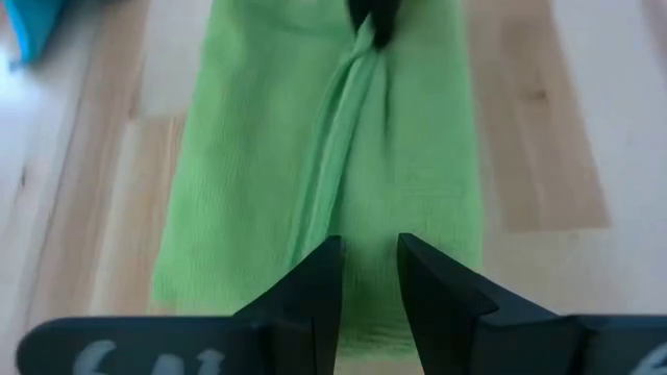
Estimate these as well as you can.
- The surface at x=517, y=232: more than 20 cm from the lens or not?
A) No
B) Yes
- A
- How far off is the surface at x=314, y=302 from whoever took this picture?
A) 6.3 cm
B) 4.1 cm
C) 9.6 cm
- A
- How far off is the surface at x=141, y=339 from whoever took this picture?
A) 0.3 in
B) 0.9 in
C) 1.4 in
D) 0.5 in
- C
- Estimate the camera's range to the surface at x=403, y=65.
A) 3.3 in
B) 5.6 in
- B
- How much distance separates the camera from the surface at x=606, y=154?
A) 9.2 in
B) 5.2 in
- B
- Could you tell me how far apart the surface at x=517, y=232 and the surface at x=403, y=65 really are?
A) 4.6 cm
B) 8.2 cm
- B
